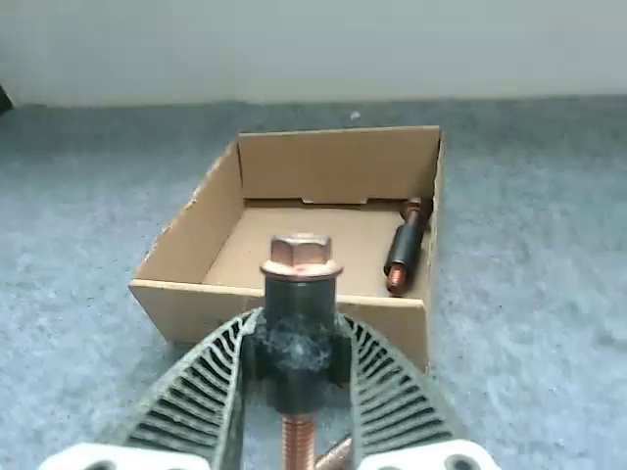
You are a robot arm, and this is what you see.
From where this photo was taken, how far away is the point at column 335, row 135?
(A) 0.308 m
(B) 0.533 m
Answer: A
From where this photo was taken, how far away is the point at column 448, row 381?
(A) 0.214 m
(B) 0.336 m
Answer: A
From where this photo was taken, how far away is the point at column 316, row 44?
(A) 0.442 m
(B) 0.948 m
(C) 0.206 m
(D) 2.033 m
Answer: A
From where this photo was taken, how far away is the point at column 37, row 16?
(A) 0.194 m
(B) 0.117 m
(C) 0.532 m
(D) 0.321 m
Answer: C
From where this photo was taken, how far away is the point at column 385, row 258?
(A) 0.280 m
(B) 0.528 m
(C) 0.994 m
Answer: A
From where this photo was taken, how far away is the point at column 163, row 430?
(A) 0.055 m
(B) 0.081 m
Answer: B
